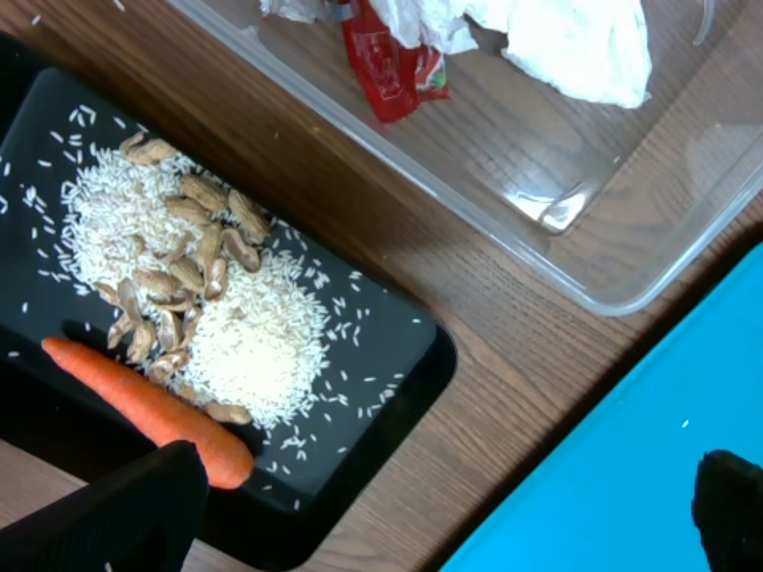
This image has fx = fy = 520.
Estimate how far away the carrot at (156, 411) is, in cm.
29.2
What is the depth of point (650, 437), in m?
0.33
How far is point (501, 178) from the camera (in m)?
0.28
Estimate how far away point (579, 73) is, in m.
0.26
